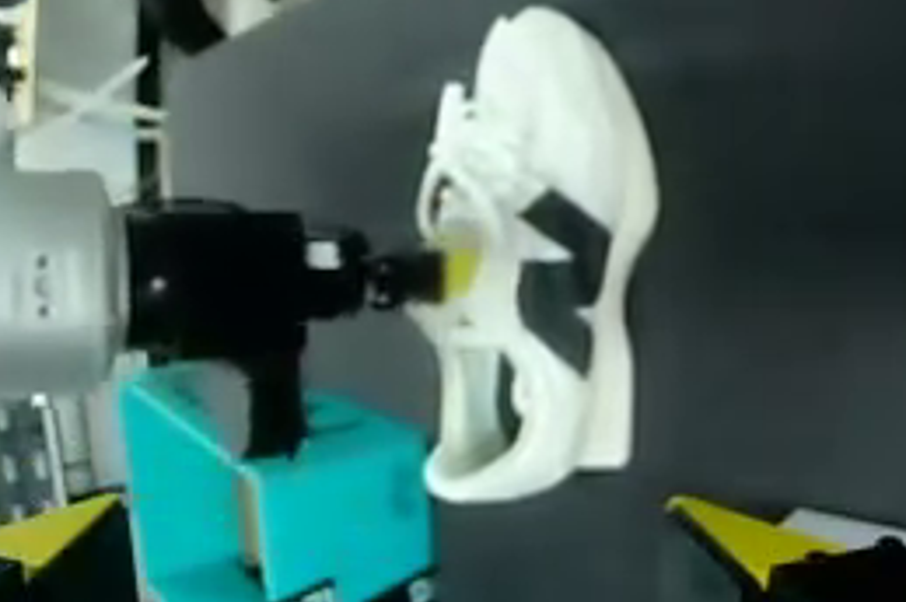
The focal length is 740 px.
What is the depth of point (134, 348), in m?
0.298
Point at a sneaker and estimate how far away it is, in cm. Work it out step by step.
Position in the image: (543, 169)
Edges: (536, 8), (536, 491)
Size in the image = 491 - 8 = 483 px
Real size ≈ 28.2 cm
Distance = focal length * real size / size in the image = 740 * 28.2 / 483 = 43.2 cm
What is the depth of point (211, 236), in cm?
30.1
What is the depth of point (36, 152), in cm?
296.6
